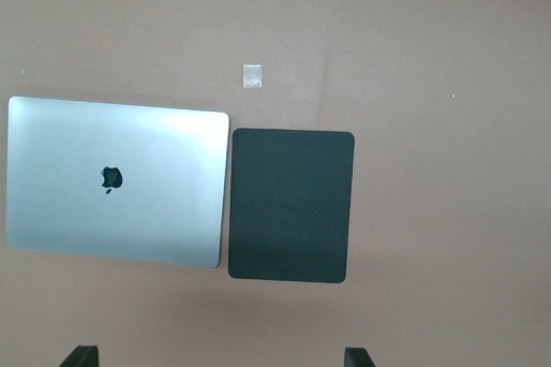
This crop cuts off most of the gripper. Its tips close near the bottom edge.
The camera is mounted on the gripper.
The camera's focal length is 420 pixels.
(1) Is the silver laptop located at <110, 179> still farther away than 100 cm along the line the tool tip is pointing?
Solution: no
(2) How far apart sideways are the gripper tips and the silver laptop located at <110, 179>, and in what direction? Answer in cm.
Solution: 17.8 cm to the left
